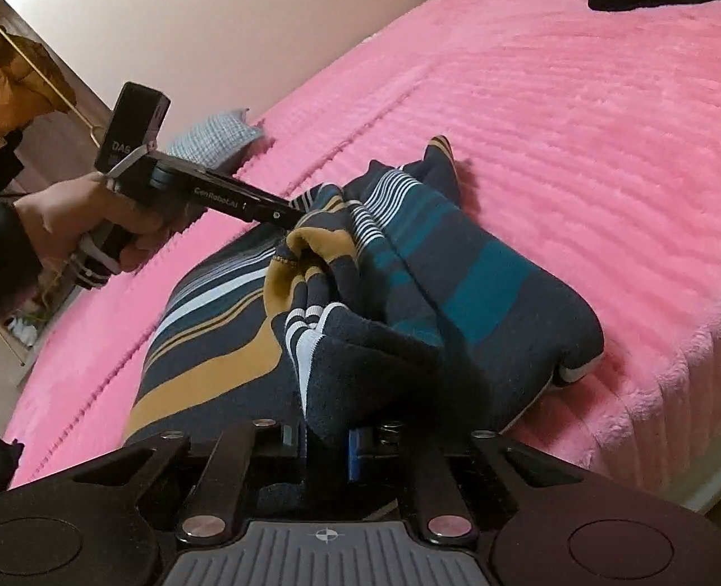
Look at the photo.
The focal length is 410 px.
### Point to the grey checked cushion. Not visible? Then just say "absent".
214,140

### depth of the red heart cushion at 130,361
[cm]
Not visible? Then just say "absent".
absent

